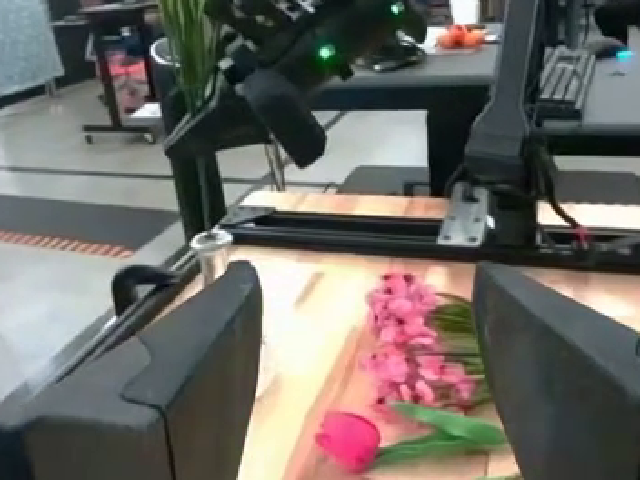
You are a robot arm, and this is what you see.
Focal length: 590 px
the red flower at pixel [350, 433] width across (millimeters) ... 42
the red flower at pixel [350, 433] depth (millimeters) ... 421
